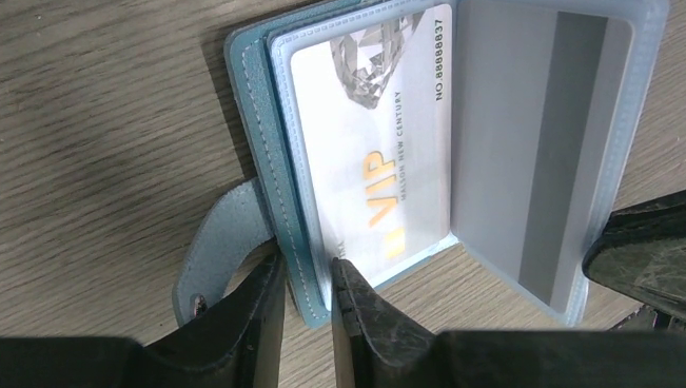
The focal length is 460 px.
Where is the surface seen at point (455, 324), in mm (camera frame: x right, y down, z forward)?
(54, 62, 220)

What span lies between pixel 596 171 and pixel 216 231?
0.102 meters

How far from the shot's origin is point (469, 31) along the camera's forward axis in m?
0.137

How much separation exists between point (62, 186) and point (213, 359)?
0.227ft

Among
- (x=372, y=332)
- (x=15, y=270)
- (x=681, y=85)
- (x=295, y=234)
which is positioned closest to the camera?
(x=372, y=332)

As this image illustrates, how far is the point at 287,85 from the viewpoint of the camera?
0.380ft

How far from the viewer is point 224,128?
0.123 metres

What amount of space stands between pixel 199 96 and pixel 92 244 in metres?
0.048

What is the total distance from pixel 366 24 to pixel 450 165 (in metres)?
0.059

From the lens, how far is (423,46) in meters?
0.132

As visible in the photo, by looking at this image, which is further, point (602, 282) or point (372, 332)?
point (602, 282)

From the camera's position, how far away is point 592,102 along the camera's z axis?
0.366ft

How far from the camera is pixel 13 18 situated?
9.0cm

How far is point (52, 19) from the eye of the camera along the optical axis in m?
0.093

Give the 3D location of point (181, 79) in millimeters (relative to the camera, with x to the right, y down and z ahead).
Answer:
(-40, -29, 112)

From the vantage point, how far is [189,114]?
116 millimetres

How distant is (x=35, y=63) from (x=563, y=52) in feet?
0.398

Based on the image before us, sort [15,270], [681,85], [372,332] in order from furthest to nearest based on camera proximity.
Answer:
[681,85]
[15,270]
[372,332]

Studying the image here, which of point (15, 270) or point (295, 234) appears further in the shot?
point (295, 234)

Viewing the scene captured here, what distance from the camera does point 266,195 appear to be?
0.132 m

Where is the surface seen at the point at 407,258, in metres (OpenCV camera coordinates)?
(0.023, 0.024, 0.166)

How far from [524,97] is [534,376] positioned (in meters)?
0.109
